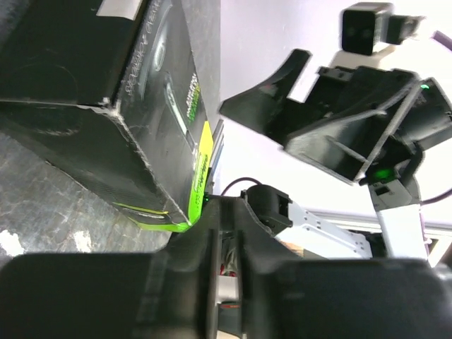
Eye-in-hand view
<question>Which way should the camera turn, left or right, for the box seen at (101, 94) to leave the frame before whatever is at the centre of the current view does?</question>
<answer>right</answer>
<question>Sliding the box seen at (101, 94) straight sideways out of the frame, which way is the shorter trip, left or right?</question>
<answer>left</answer>
